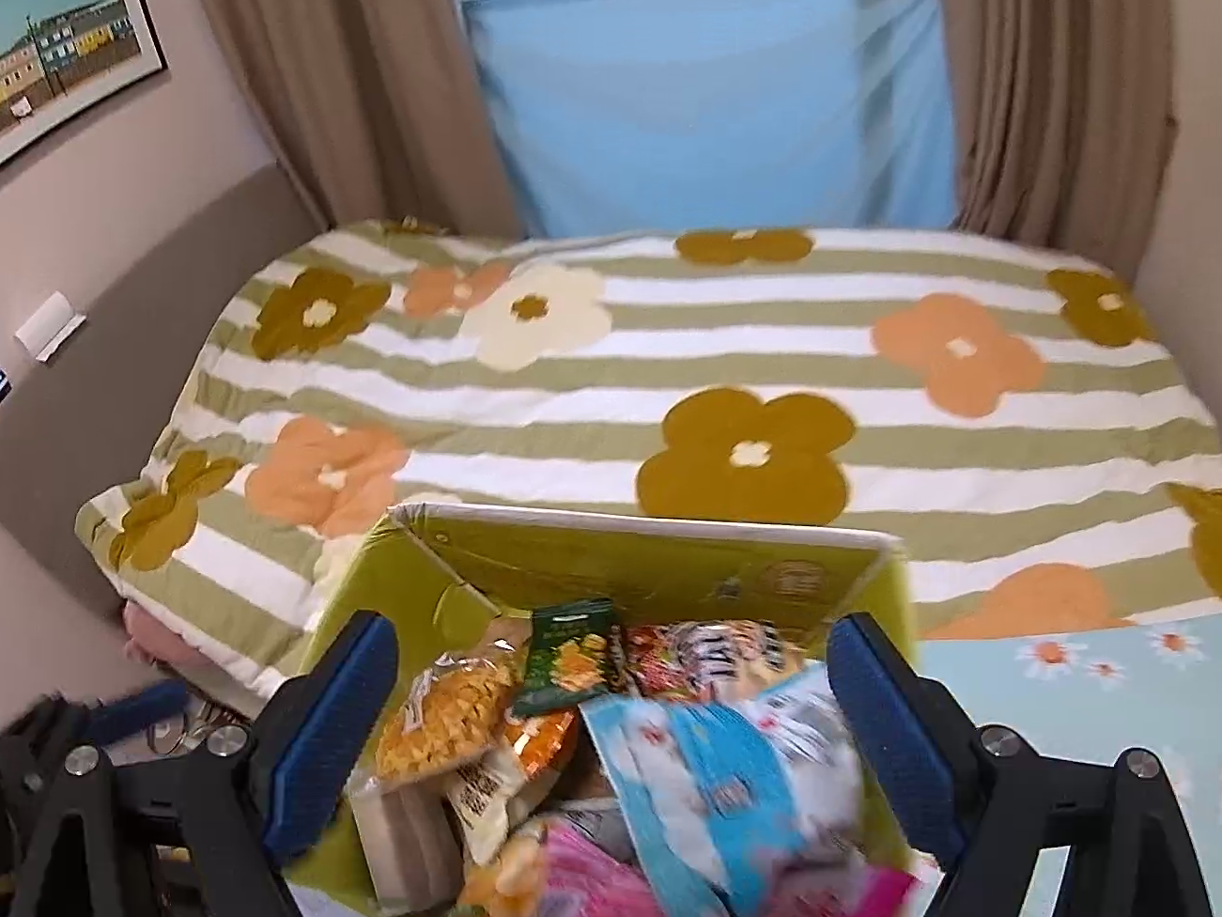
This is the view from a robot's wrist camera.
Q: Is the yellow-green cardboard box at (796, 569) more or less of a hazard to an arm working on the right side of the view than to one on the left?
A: more
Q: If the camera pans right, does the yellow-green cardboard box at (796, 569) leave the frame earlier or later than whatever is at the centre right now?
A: later
